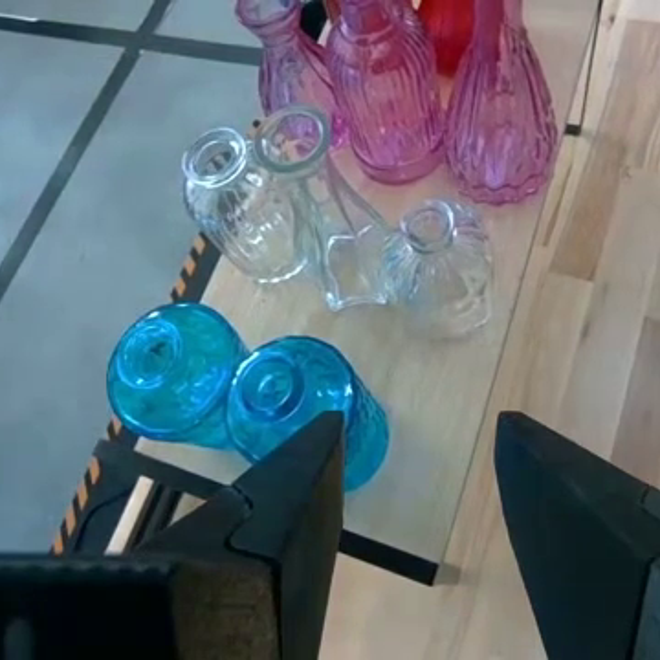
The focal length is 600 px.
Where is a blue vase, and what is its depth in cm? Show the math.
Pixel: (180, 351)
Edge pixels: (163, 439), (187, 303)
Size in the image = sqrt((187 - 163)^2 + (439 - 303)^2) = 138 px
True size: about 6.6 cm
Distance = focal length * true size / size in the image = 600 * 6.6 / 138 = 28.7 cm
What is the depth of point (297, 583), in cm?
6.6
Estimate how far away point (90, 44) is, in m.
2.077
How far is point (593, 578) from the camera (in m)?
0.071
